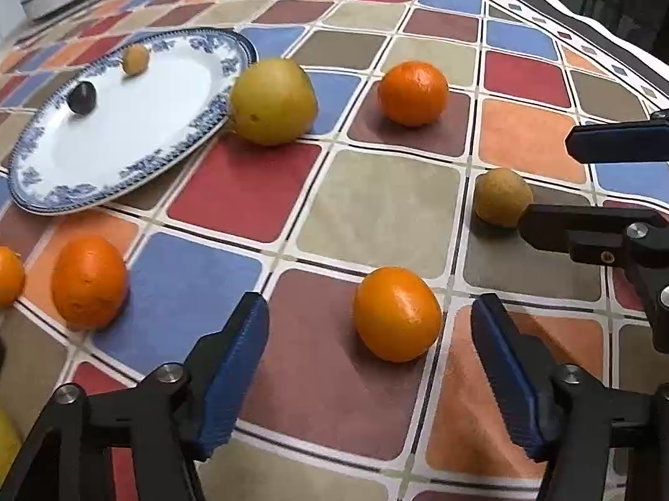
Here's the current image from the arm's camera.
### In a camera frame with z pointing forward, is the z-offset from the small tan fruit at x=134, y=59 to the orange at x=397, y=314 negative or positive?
Negative

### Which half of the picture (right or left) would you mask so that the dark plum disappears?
Left

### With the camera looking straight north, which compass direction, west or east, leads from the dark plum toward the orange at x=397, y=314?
East

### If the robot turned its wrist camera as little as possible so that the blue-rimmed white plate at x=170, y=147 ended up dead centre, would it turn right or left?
Left

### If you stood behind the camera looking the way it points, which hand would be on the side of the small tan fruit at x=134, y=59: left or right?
Left

